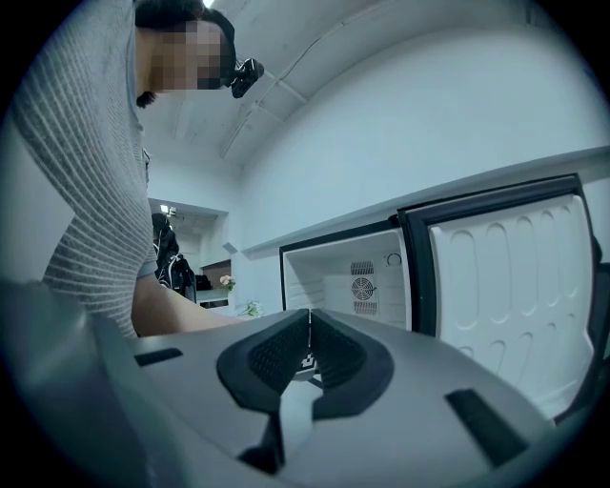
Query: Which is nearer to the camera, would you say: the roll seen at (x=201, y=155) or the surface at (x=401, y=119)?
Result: This photo doesn't show any roll.
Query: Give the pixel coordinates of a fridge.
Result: (x=353, y=271)
